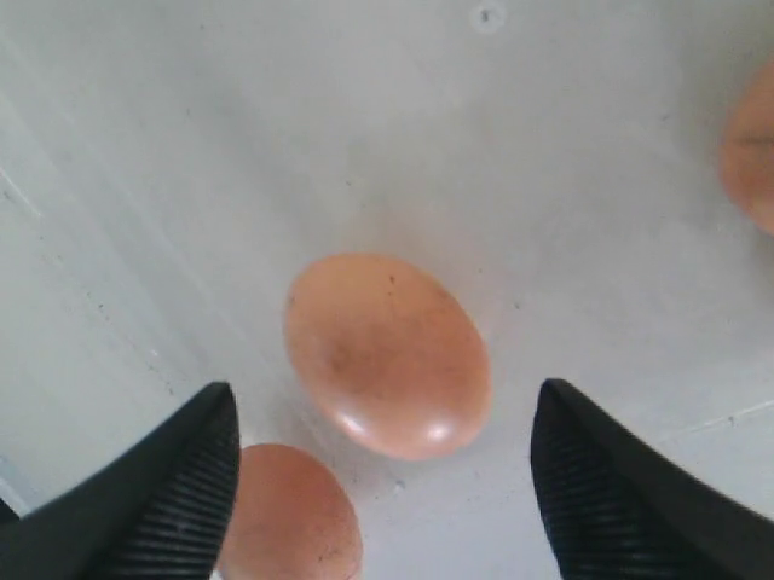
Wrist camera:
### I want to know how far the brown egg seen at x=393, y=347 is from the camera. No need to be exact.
Along the camera's viewing axis, the brown egg seen at x=393, y=347 is 5 inches out.

